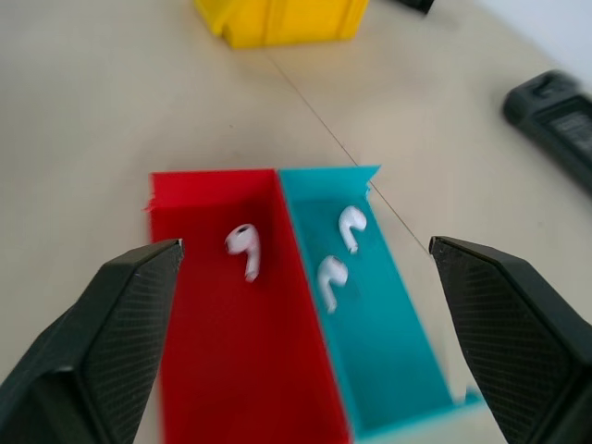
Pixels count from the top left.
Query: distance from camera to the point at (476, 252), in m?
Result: I'd say 0.081 m.
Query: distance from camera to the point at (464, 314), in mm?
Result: Approximately 86 mm.
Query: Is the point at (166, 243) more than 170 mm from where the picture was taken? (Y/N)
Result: N
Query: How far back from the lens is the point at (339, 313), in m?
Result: Its depth is about 0.246 m.
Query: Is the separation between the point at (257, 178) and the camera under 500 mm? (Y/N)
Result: Y
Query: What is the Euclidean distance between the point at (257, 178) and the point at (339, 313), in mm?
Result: Straight line: 108 mm.
